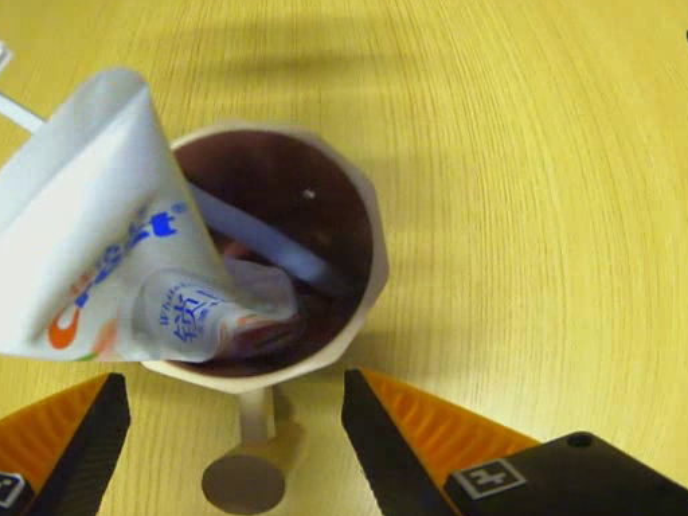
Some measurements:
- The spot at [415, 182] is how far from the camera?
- 219 mm
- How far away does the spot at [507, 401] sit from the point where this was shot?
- 197 mm
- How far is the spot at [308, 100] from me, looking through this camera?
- 228 mm
